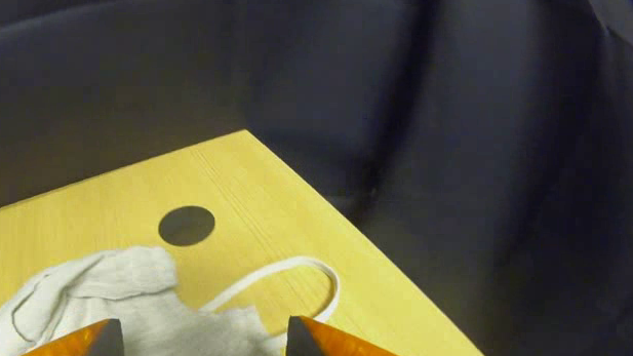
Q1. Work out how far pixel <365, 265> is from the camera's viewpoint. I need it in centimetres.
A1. That's 28.4 cm.

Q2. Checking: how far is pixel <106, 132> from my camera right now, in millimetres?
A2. Depth: 284 mm.

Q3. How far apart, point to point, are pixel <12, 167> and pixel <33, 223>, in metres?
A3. 0.074 m or so.

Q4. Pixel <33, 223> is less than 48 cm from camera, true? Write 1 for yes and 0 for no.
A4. 1

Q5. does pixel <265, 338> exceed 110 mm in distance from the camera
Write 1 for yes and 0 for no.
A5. 1

